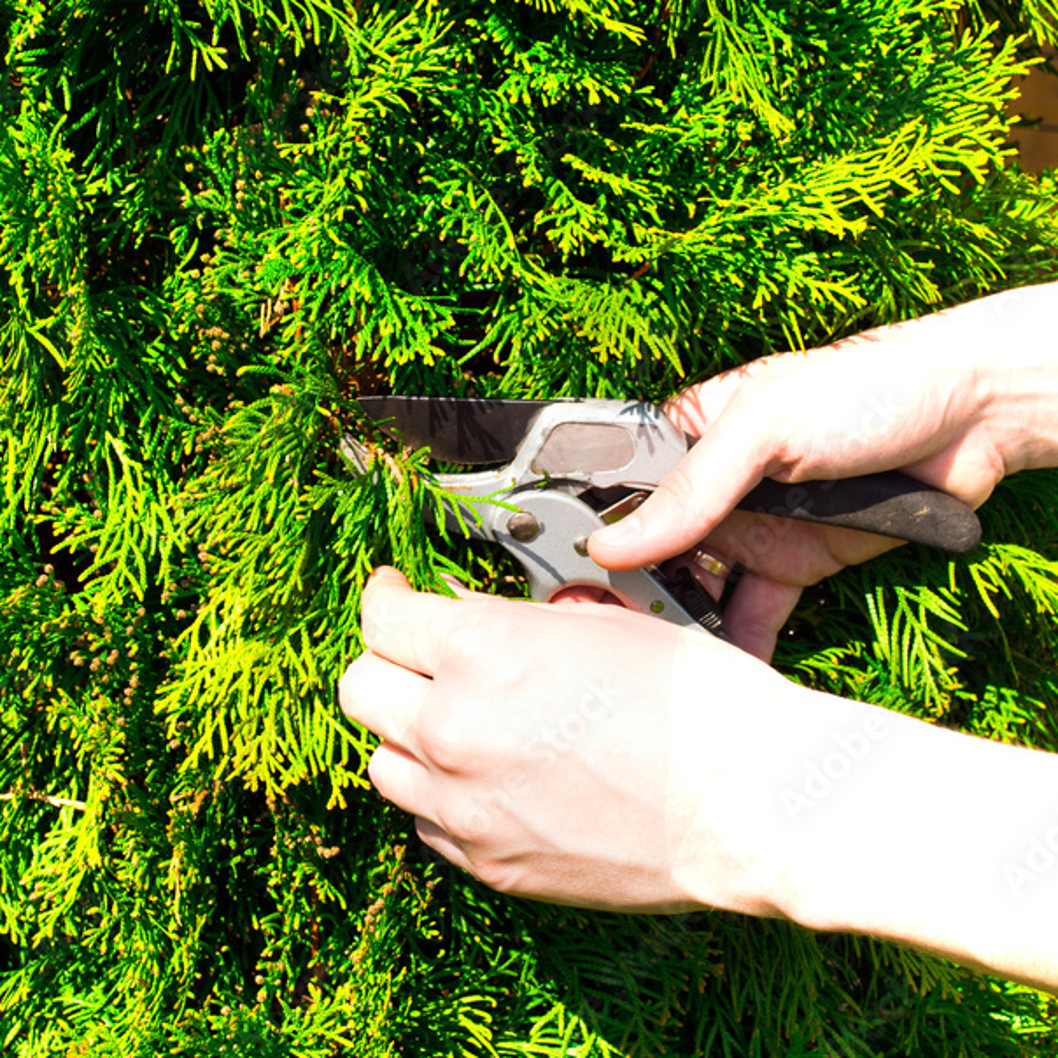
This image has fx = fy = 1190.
How far off is the spot at (832, 137) from the pruning shears at (612, 480)? Roughly is fine. Spell it out. Thirteen centimetres
Tell me how far into the scene the pruning shears at (612, 480) sits, measured from the camera. Roughly is fine. Spell it out. Thirty-seven centimetres
Depth reading at the spot at (755, 74)? Roughly is fine. Spell it out. Thirty-seven centimetres
